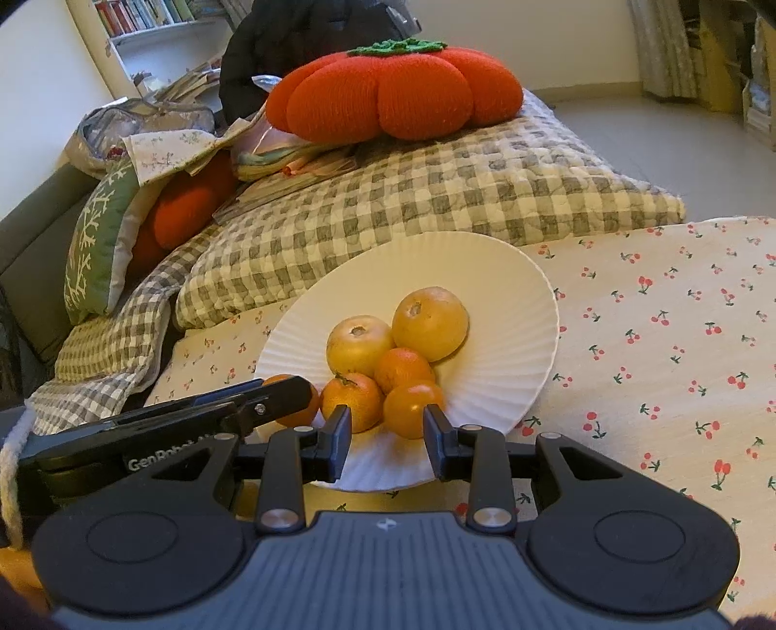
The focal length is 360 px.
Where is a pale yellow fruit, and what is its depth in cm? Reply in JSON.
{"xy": [429, 320], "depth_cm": 22.2}
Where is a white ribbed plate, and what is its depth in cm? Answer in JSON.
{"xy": [491, 381], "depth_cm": 19.9}
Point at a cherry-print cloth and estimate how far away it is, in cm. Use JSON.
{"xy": [664, 375], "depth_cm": 17.7}
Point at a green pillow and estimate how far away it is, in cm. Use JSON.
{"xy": [111, 217], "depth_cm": 44.0}
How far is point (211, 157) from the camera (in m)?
0.511
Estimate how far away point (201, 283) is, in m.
0.410
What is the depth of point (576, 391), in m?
0.201
